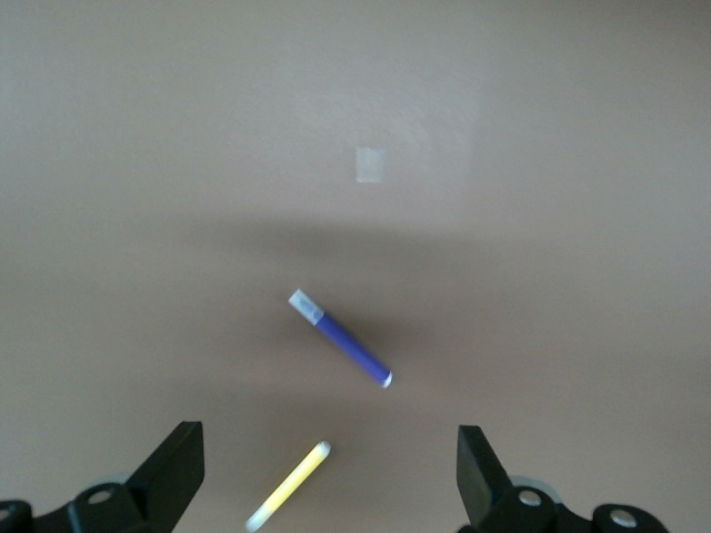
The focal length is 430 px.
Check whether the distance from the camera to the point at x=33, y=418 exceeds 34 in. No
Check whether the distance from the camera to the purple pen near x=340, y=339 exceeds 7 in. Yes
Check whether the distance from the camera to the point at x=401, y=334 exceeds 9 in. Yes
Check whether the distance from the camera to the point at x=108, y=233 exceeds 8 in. Yes
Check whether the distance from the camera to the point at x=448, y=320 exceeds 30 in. No
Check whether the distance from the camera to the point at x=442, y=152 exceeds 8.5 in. Yes
